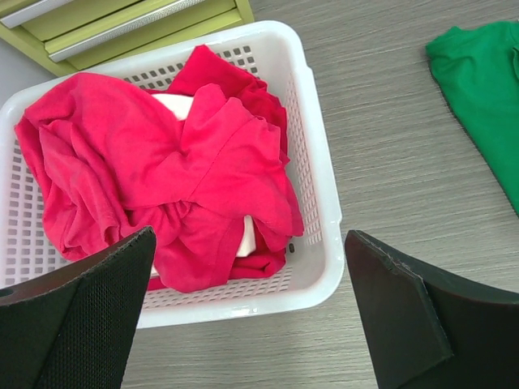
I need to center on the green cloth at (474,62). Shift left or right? right
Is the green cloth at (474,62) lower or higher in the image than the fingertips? higher
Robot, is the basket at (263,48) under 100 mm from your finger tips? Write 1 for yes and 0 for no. 0
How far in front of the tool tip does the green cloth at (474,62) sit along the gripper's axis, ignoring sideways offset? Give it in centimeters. 24.0 cm
